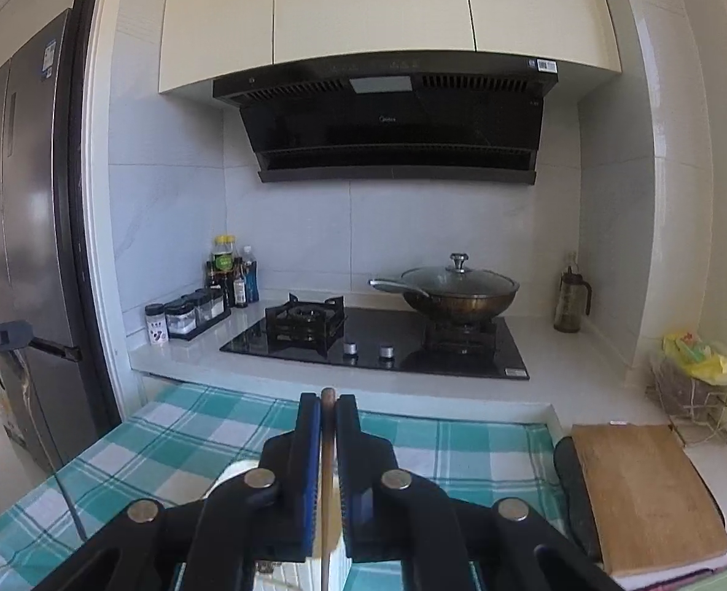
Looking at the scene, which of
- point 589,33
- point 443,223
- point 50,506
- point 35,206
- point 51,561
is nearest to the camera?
point 51,561

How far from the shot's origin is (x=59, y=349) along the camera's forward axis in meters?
0.86

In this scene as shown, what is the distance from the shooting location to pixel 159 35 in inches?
31.49

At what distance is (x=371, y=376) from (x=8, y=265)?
1.26 m

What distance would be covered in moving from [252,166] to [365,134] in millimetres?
470

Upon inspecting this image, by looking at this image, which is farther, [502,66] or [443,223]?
[443,223]

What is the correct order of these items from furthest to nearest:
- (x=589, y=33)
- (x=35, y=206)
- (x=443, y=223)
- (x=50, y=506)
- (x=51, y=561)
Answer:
(x=443, y=223)
(x=35, y=206)
(x=589, y=33)
(x=50, y=506)
(x=51, y=561)

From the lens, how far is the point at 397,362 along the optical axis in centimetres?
85.1

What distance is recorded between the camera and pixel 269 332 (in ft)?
3.29

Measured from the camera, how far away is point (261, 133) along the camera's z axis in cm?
104.9

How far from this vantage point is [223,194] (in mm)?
1293

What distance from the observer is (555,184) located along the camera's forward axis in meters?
1.07

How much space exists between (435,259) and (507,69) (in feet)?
2.15

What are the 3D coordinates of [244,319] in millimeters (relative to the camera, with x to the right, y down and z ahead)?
(-372, 76, 1137)

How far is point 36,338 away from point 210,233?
734 millimetres

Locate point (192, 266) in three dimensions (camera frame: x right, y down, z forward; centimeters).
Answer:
(-55.2, -9.7, 113.5)

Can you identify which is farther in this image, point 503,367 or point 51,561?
point 503,367

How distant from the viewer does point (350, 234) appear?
1255 mm

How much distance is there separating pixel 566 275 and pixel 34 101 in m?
1.69

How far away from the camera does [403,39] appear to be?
72.4cm

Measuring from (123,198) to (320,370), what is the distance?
66.6cm

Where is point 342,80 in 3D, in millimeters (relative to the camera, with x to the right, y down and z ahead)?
(-41, -537, 832)

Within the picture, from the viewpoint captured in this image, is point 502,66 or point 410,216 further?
point 410,216
